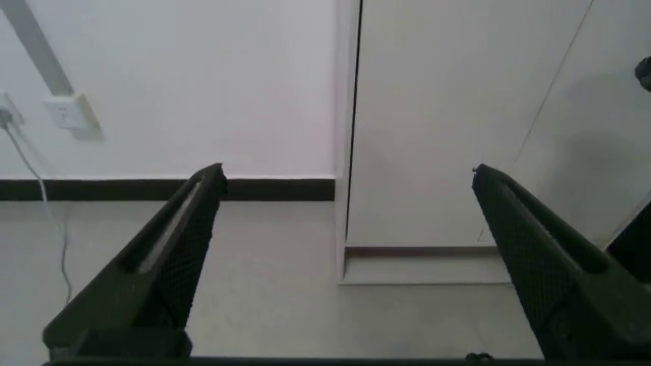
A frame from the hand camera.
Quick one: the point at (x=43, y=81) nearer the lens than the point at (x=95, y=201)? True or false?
true

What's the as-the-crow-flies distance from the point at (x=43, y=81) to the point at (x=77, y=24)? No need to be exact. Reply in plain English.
Best guess: 13 cm.

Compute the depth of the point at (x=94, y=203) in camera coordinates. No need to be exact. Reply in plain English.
That's 73 cm.

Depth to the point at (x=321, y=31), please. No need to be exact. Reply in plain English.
It's about 54 cm away.

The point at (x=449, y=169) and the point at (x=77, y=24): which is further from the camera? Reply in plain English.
My answer is the point at (x=77, y=24).

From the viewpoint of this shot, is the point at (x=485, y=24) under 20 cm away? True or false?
false

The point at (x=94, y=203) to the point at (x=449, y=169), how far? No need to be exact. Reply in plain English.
The distance is about 74 cm.

